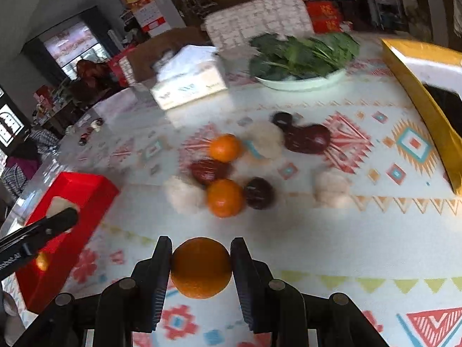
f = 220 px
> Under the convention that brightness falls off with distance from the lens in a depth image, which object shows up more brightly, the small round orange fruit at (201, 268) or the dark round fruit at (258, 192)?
The small round orange fruit.
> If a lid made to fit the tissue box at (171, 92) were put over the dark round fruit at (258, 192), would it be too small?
No.
